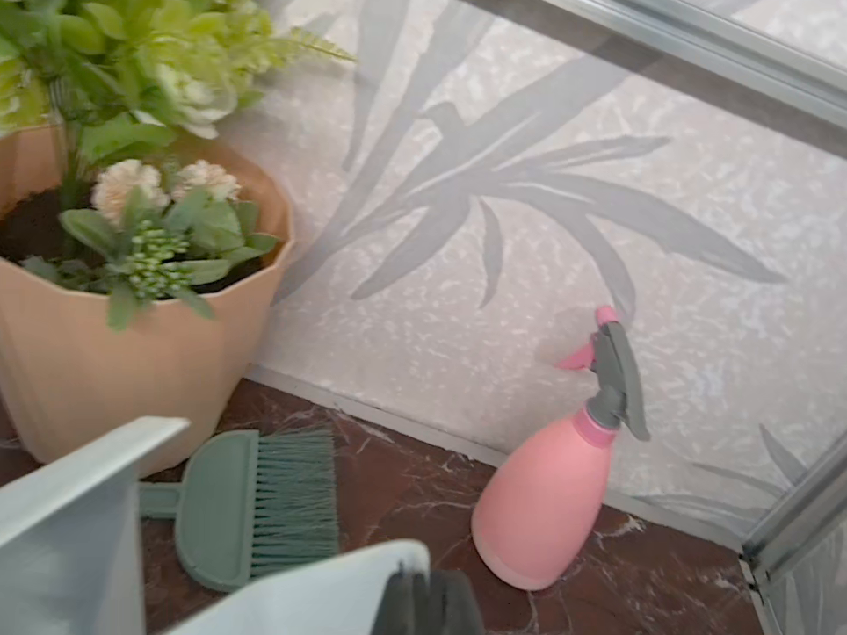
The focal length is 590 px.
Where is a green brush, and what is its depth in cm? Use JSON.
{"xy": [251, 504], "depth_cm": 43.9}
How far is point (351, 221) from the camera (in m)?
0.504
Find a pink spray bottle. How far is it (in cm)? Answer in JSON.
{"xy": [539, 508], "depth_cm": 43.9}
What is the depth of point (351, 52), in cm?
43.8
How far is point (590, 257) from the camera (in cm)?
49.8
